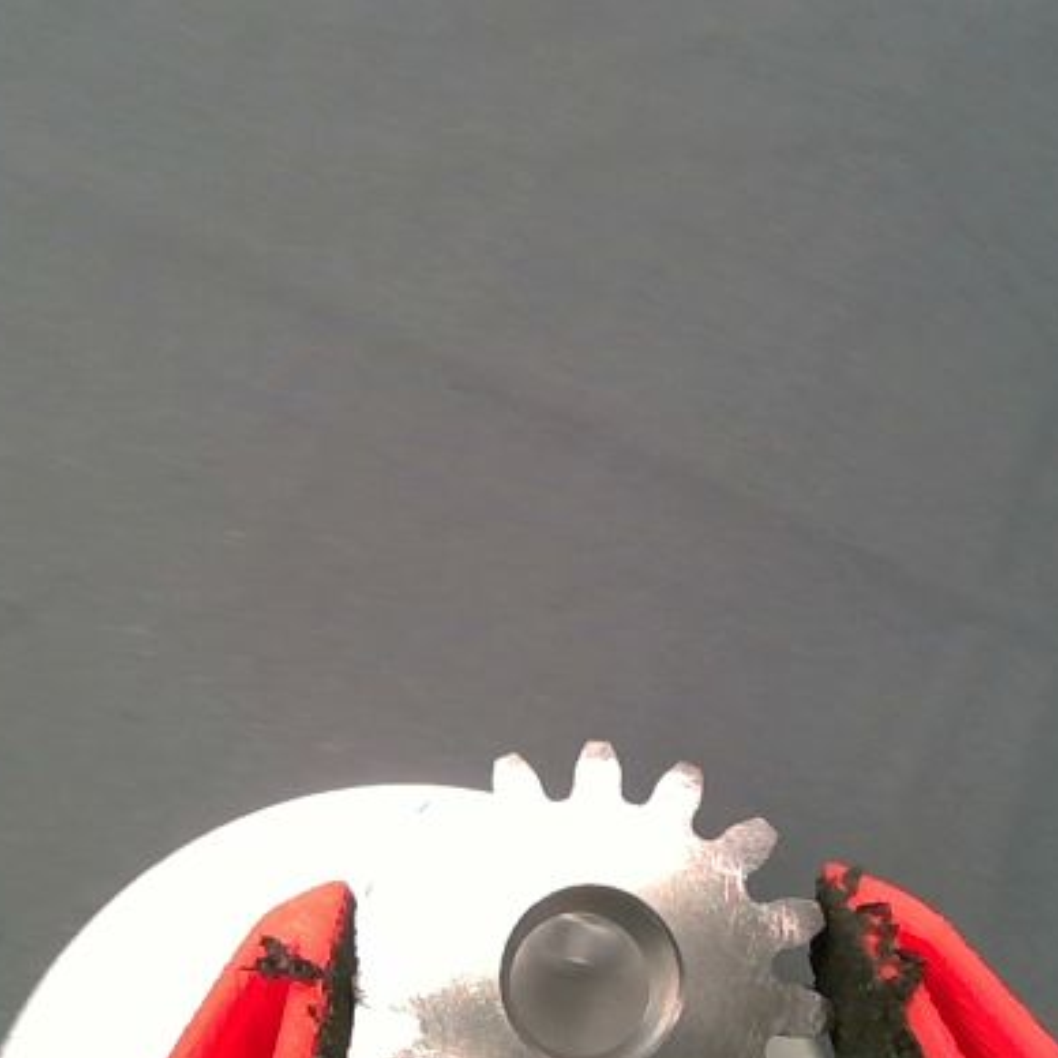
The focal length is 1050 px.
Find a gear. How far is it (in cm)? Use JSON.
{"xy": [598, 999], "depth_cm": 9.4}
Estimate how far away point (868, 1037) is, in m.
0.081
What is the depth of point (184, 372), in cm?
19.8
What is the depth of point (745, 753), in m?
0.182
